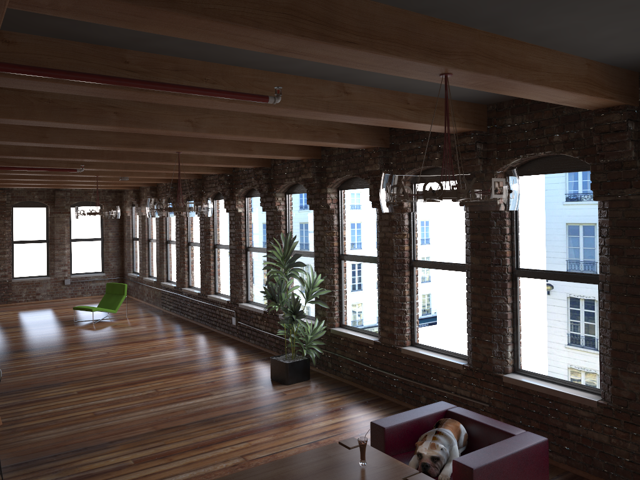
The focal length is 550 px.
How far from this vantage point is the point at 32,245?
15.6 meters

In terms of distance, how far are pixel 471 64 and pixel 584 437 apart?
3.52 metres

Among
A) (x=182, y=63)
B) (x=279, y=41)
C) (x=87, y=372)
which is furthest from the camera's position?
(x=87, y=372)

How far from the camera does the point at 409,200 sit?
118 inches

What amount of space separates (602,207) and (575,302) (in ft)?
3.03

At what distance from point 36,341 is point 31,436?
5.17 metres

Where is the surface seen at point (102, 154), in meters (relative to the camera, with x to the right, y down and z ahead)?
(-3.02, -0.83, 7.67)

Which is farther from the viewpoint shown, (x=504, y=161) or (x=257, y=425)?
(x=257, y=425)

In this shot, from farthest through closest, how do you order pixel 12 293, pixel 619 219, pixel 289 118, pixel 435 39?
pixel 12 293, pixel 289 118, pixel 619 219, pixel 435 39

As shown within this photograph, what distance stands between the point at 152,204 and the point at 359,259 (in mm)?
2830

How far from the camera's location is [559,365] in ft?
17.0

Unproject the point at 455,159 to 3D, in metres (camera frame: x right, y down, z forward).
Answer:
(1.39, -0.56, 5.69)

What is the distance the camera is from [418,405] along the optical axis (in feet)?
21.2

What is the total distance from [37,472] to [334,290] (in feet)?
13.9

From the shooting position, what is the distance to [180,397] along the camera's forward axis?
711 centimetres

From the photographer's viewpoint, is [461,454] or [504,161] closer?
[461,454]

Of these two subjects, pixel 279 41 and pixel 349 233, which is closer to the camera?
pixel 279 41

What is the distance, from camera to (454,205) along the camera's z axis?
9.49 feet

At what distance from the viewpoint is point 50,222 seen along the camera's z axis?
15.8 meters

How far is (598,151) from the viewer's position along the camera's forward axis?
450 cm

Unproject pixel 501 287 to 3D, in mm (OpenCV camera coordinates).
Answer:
(1824, 731, 5561)

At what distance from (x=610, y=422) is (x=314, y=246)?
4651 mm

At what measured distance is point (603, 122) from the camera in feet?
14.5
